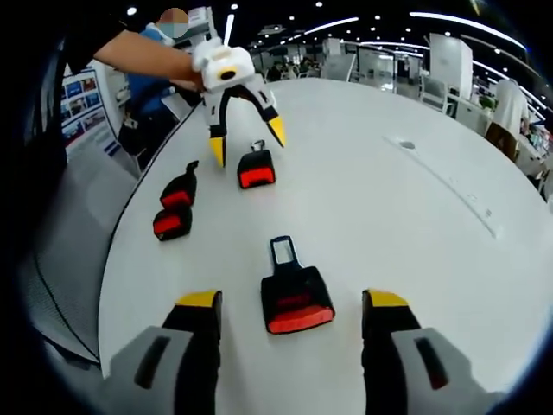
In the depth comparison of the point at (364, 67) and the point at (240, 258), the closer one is the point at (240, 258).
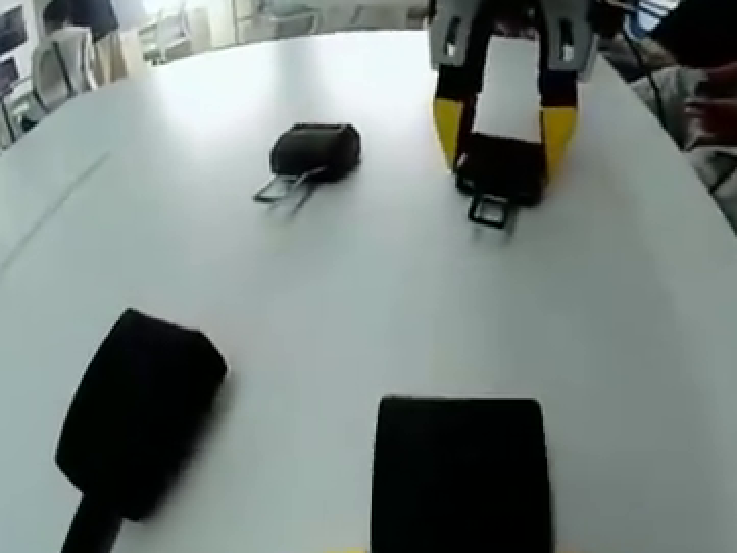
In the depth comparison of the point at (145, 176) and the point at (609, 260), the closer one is the point at (609, 260).
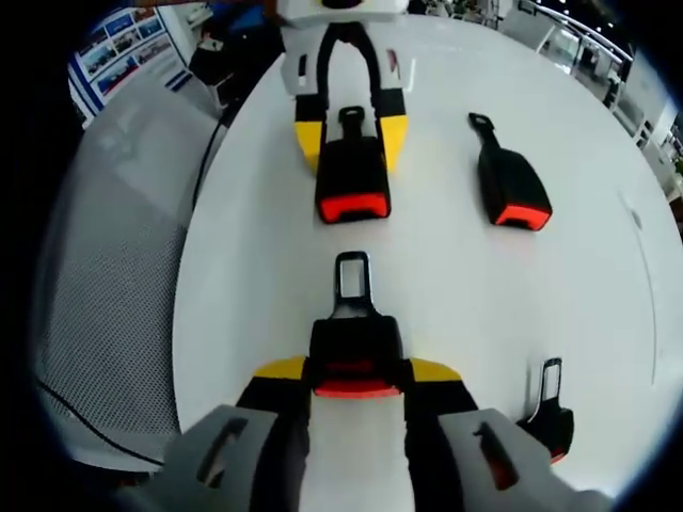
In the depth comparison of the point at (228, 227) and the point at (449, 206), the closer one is the point at (449, 206).
